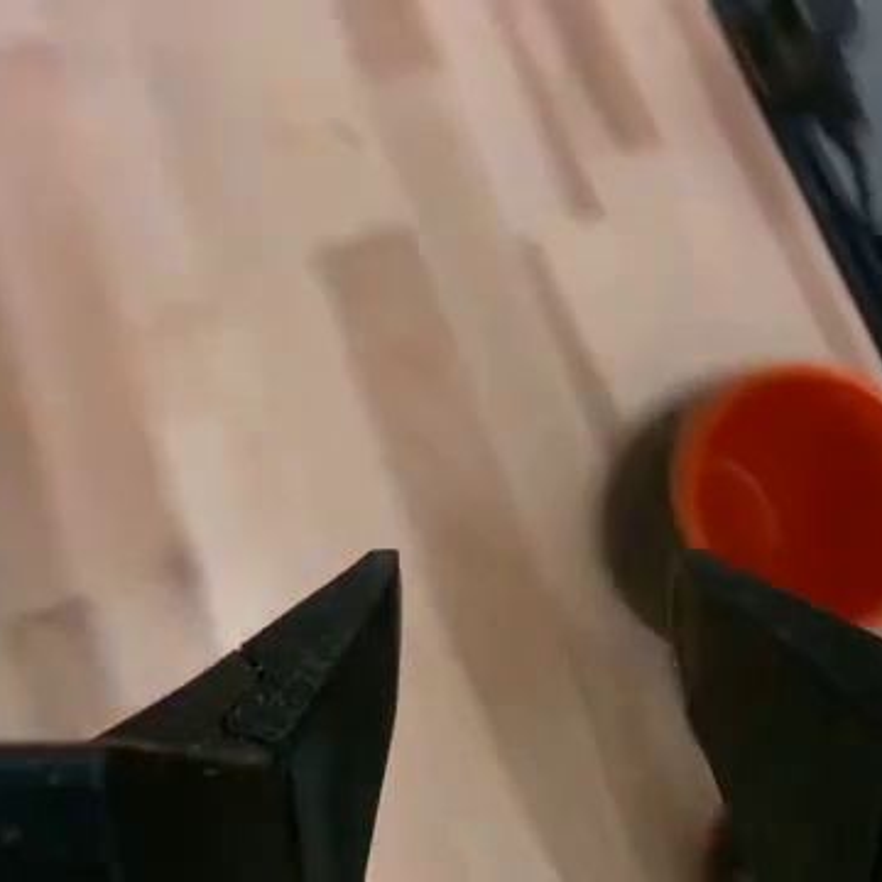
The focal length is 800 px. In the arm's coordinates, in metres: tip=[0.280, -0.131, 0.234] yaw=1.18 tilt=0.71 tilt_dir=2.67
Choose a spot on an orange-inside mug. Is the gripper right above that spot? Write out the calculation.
Orange-inside mug: pixel (807, 491)
Where the gripper would land: (454, 699)
Error right in the picture ≈ 0.131 m
Error up in the picture ≈ 0.071 m
Picture right, in the arm's axes = (cos(yaw), sin(yaw)) = (cos(1.18), sin(1.18)) = (0.381, 0.925)
Picture up, in the arm's axes = (-sin(yaw), cos(yaw)) = (-0.925, 0.381)
Move = error right * picture right + error up * picture up = 0.131 * (0.381, 0.925) + 0.071 * (-0.925, 0.381) = (-0.016, 0.148) m
Target = tip + move = (0.280, -0.131) + (-0.016, 0.148) = (0.264, 0.017) m
Length of the move = sqrt((-0.016)^2 + 0.148^2) = 0.149 m
Lined up (within 0.02 m)? 0.149 >= 0.02, so no
